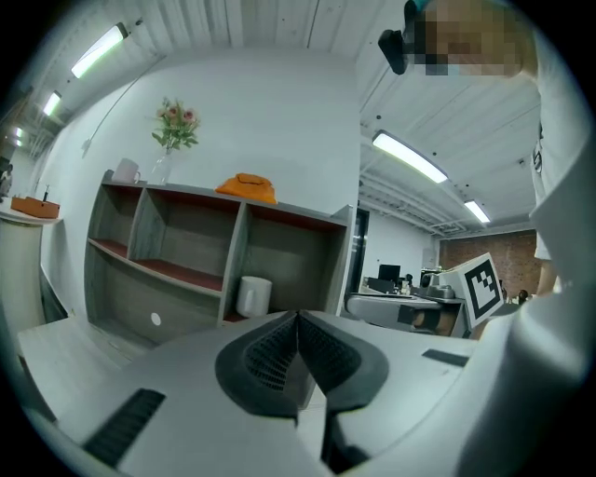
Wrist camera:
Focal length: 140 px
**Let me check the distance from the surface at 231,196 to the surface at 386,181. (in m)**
~2.774 meters

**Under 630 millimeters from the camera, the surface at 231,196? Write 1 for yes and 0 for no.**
1

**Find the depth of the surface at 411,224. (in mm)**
~3323 millimeters

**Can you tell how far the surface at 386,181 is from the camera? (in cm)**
~222.8 centimeters

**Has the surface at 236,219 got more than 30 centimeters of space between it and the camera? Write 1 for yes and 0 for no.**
1

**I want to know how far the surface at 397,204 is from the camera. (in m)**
~2.906 meters

